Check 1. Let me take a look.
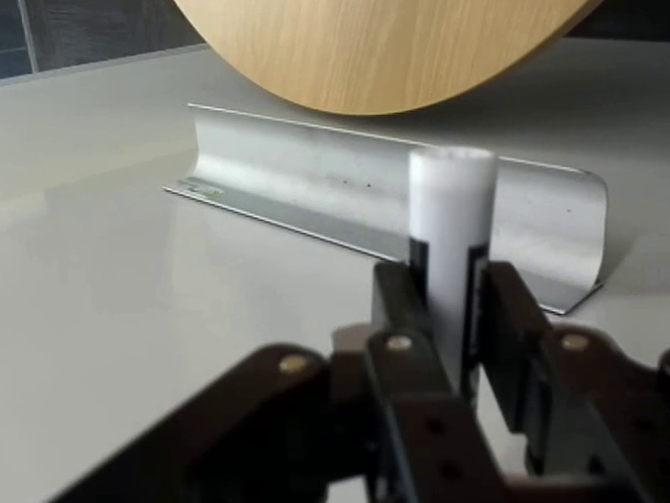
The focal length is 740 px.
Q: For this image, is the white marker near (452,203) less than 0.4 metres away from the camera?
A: yep
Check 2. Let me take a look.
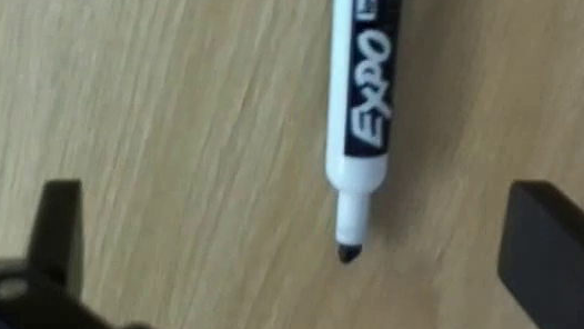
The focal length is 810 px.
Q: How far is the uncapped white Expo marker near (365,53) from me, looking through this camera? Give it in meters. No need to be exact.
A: 0.23 metres
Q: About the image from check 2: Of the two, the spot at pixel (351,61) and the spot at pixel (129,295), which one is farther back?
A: the spot at pixel (129,295)
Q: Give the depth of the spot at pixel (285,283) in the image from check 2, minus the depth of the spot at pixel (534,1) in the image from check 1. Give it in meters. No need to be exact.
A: -0.26 metres
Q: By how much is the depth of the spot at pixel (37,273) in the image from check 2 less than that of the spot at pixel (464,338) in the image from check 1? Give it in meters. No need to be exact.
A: 0.05 metres
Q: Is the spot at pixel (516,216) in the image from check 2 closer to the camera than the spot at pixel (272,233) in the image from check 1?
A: yep
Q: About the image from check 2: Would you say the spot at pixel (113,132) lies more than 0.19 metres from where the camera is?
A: yep
